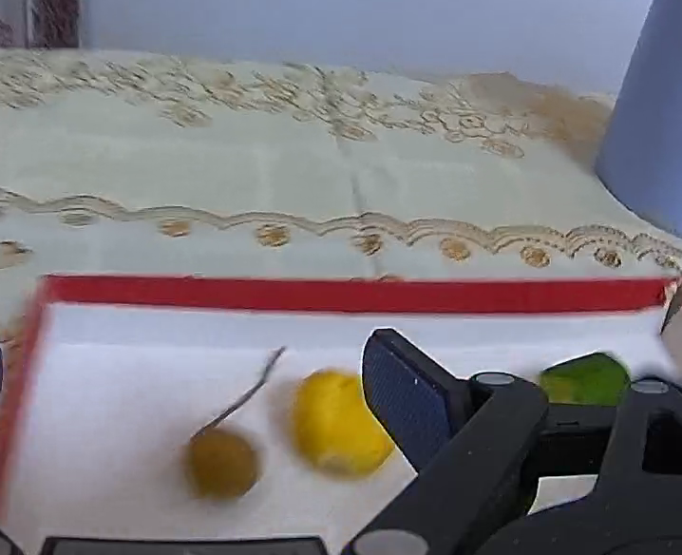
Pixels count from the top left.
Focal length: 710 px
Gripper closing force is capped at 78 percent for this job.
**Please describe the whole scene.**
A white tray with a red rim sits on a pale cloth decorated with gold embroidery, and it holds a brownish round item with a thin stem, a yellow round item and a green one. Black gripper parts cover the lower right of the view. A blue-grey object stands at the upper right, in front of a pale wall.

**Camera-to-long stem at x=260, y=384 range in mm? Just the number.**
293

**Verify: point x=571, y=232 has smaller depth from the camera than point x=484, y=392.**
no

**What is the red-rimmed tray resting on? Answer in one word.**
Cloth

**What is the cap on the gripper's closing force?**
78 percent

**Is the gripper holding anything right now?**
No, the gripper doesn't appear to be holding anything.

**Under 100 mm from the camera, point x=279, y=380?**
no

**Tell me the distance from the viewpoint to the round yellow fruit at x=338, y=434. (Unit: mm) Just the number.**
255

